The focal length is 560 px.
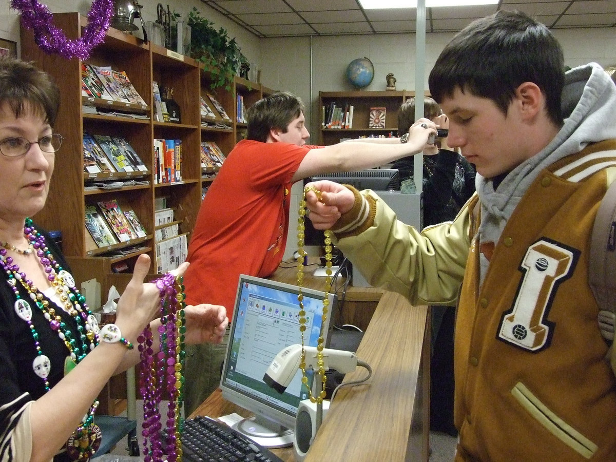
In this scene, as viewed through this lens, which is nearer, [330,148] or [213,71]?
[330,148]

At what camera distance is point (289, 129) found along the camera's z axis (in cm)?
268

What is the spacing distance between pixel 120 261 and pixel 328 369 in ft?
9.56

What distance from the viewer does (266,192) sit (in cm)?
246

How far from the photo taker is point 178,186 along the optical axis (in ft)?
16.0

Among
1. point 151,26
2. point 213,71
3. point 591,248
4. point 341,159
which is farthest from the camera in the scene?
point 213,71

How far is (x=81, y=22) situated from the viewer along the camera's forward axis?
10.00ft

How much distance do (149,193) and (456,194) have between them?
217 cm

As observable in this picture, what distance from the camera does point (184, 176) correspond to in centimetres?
476

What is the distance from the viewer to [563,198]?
979mm

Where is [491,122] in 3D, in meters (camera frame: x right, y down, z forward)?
(0.35, -0.21, 1.05)

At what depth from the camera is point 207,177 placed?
4.97 m

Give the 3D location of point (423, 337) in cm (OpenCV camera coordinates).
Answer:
(36, 33, 174)

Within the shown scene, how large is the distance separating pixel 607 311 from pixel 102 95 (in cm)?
314

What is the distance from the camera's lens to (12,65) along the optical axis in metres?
1.14

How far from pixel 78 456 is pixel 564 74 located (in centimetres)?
126

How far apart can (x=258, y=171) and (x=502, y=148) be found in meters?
1.48

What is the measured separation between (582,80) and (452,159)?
1.55 meters

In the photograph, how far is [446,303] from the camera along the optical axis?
142cm

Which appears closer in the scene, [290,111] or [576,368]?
[576,368]

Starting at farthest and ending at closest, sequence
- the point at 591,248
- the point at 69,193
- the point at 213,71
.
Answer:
the point at 213,71
the point at 69,193
the point at 591,248

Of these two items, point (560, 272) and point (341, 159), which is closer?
point (560, 272)

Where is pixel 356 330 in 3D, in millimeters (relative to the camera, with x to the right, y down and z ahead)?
(217, 447, 2490)
